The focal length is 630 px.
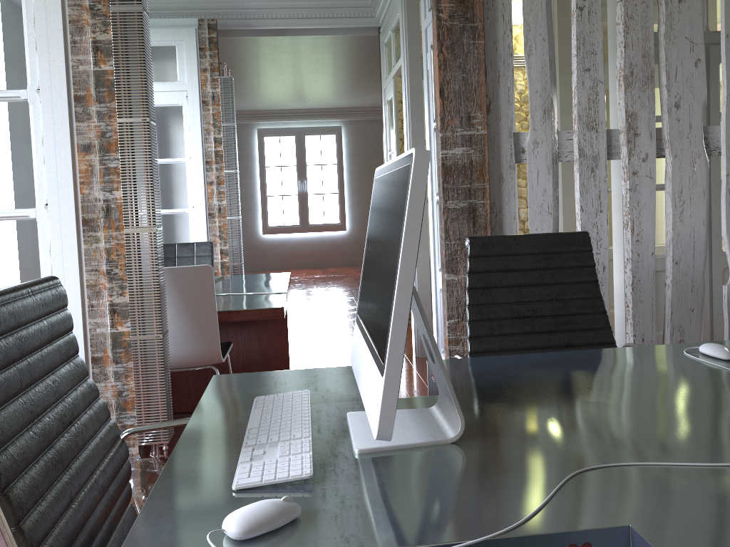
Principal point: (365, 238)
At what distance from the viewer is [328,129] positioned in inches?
467

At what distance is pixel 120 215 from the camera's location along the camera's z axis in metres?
2.31

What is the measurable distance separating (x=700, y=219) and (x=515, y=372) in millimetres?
1442

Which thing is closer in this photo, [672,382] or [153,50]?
[672,382]

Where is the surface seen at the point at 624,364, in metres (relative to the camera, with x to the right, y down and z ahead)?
(0.62, 0.30, 1.51)

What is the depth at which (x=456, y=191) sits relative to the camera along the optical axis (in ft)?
7.67

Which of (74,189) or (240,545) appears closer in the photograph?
(240,545)

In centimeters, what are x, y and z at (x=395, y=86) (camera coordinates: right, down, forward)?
(25, -126, 523)

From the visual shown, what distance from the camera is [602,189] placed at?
244cm

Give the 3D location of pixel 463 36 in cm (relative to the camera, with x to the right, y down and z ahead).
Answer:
(36, -74, 231)

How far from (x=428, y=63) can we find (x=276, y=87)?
617 cm

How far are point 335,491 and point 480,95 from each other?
1.75 metres

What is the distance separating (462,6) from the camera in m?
2.31

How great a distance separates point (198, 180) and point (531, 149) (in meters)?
3.62

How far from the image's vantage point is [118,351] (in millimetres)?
2333

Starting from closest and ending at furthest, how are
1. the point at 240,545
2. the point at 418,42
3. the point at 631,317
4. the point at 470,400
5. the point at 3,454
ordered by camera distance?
the point at 240,545
the point at 3,454
the point at 470,400
the point at 631,317
the point at 418,42

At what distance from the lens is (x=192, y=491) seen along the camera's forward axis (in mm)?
922

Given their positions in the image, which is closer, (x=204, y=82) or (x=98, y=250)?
(x=98, y=250)

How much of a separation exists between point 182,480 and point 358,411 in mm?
393

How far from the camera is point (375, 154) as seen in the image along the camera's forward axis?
476 inches

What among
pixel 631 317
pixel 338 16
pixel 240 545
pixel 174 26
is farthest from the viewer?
pixel 338 16

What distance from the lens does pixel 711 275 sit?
4136 mm

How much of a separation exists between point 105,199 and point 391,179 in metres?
1.58
